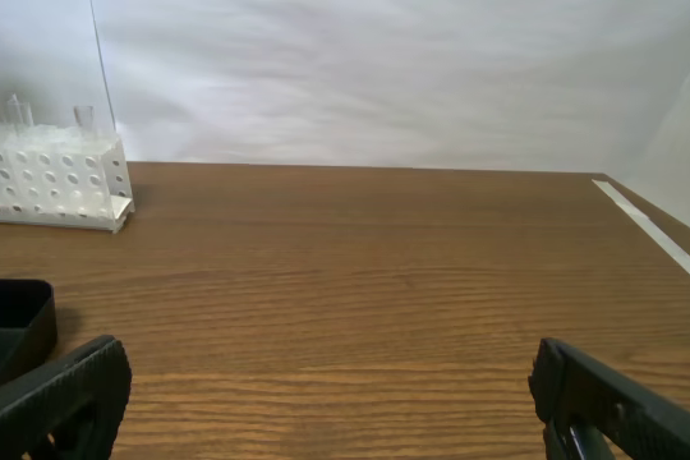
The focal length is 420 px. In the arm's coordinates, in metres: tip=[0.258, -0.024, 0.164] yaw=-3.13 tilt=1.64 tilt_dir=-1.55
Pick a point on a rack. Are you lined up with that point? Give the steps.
Rack: at (31, 173)
Going straight down, the gripper lands: below the picture
Gap right in the picture ≈ -0.310 m
Gap up in the picture ≈ 0.295 m
Picture right, in the arm's axes = (cos(yaw), sin(yaw)) = (cos(-3.13), sin(-3.13)) = (-1.000, -0.012)
Picture up, in the arm's axes = (-sin(yaw), cos(yaw)) = (0.012, -1.000)
Move = gap right * picture right + gap up * picture up = -0.310 * (-1.000, -0.012) + 0.295 * (0.012, -1.000) = (0.314, -0.291) m
Goal = tip + move = (0.258, -0.024) + (0.314, -0.291) = (0.572, -0.315) m
Distance to move = sqrt(0.314^2 + (-0.291)^2) = 0.428 m
Lined up (within 0.02 m)? 0.428 >= 0.02, so no
